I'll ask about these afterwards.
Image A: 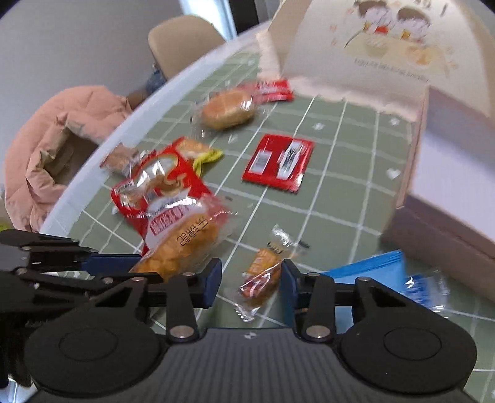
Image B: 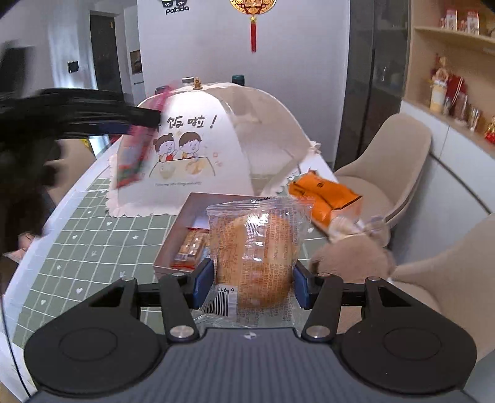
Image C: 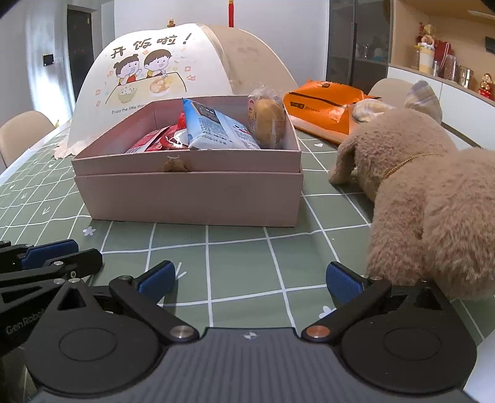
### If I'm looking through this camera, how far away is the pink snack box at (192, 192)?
~0.172 m

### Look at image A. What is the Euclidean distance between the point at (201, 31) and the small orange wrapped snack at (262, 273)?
~1.116 m

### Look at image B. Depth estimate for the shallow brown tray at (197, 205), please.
~0.487 m

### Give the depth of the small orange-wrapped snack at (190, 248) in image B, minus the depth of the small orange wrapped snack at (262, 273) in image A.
0.242 m

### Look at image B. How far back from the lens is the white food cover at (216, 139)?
~0.522 m

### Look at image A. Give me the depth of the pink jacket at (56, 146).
~0.434 m

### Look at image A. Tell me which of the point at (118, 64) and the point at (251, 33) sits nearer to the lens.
the point at (251, 33)

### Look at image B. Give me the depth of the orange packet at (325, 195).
~0.456 m

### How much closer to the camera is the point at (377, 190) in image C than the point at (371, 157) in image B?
1.033 m

